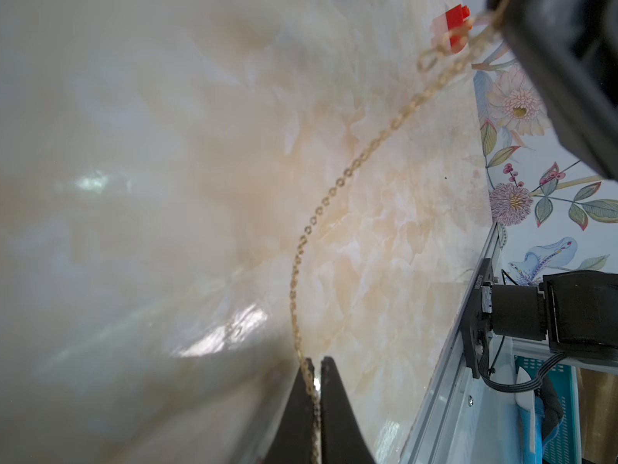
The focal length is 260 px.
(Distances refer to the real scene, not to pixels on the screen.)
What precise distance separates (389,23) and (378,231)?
0.155m

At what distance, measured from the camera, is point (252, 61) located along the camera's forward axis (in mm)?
97

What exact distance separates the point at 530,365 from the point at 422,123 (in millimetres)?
688

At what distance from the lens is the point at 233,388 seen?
84 millimetres

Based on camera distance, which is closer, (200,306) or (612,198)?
(200,306)

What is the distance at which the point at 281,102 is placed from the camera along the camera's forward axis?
0.107 metres

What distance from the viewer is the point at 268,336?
0.095 m

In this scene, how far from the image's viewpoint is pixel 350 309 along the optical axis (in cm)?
13.3

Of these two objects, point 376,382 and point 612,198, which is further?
point 612,198

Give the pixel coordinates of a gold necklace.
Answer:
[337,185]

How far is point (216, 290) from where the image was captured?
81 millimetres

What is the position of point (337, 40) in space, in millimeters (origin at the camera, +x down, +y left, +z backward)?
(-99, -16, -140)

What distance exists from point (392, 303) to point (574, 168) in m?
0.578

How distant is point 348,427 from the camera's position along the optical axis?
0.065 meters

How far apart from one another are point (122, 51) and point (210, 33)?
3.0 centimetres

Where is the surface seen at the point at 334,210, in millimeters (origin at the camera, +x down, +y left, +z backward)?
(-10, -13, -129)

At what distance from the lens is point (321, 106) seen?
0.412 feet
